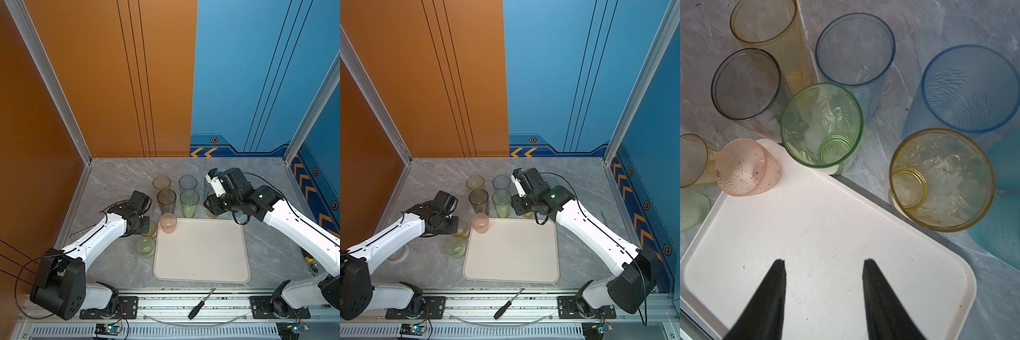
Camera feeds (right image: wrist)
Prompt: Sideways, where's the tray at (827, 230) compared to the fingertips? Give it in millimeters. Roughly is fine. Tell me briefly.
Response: Estimate: 2mm to the right.

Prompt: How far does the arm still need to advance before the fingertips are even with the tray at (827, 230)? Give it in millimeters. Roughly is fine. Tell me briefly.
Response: About 166mm.

